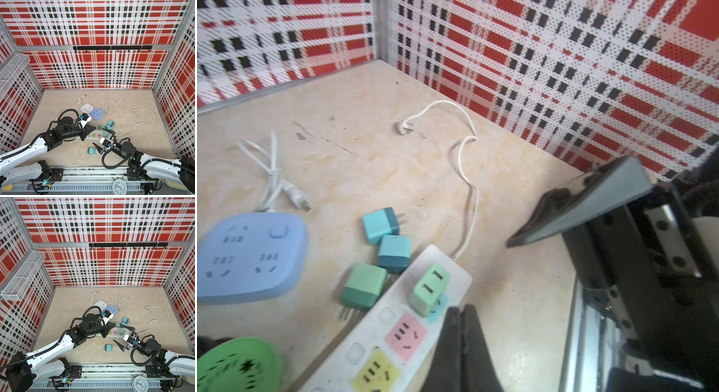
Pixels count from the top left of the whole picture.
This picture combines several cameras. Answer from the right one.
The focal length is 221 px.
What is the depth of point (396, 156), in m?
0.451
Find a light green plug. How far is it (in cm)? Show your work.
Position in the image: (429, 288)
Endpoints: (416, 283), (441, 296)
Apparent size = sqrt((441 - 416)**2 + (296 - 283)**2) = 28 px
Actual size ~ 2.9 cm
Depth = focal length * actual size / apparent size = 221 * 2.9 / 28 = 22.9 cm
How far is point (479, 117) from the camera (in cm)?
62.1
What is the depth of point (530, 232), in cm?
10.4
